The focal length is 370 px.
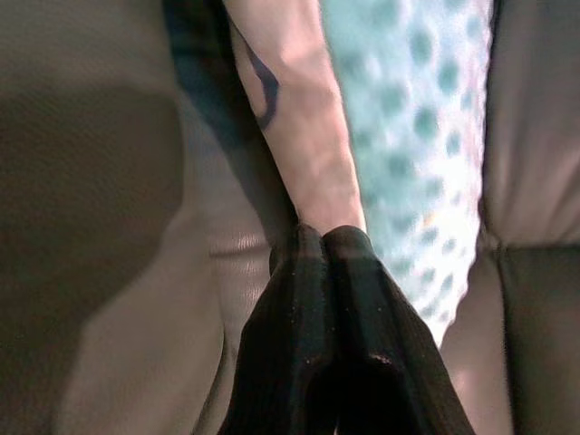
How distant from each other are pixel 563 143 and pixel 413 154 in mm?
414

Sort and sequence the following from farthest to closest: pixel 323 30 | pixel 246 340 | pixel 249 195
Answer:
pixel 249 195 > pixel 323 30 > pixel 246 340

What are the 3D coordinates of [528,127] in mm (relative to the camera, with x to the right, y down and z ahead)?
(283, -103, 420)

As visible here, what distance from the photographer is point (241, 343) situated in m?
0.064

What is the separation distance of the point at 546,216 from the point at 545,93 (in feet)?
0.532

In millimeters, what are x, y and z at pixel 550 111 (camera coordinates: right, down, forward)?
(302, -119, 411)

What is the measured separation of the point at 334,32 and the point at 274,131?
0.051m

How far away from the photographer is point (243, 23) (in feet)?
0.417

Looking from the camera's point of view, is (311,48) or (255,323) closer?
(255,323)

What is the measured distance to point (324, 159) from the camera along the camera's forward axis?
0.433 ft

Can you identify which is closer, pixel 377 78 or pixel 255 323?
pixel 255 323

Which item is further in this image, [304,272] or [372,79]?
[372,79]

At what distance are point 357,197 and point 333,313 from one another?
0.239 ft

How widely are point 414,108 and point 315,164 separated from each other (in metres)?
0.040

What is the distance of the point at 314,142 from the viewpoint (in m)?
0.133

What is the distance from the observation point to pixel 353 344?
0.060 m

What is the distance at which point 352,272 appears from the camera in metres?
0.072

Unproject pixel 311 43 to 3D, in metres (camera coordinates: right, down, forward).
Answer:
(0.007, -0.055, 0.116)

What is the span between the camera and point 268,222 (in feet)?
0.566

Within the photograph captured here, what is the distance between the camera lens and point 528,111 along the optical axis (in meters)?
0.413

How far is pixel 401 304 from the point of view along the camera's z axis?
6.8 cm

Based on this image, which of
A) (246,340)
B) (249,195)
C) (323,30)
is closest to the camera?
(246,340)

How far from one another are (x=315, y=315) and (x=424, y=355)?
0.019 meters
